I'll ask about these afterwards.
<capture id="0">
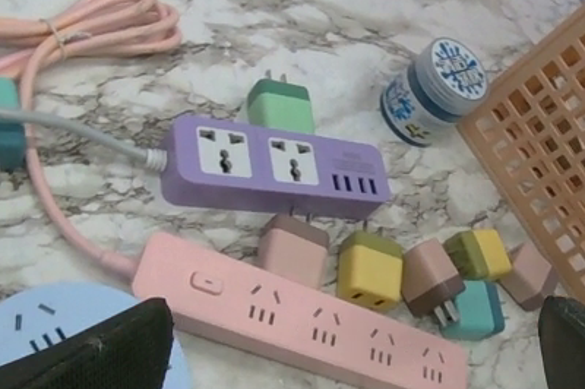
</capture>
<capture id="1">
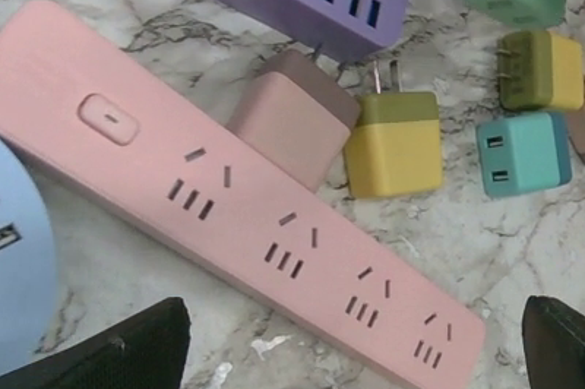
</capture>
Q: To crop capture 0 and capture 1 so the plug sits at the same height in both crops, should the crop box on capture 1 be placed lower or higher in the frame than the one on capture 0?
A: Higher.
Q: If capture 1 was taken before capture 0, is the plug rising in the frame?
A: No.
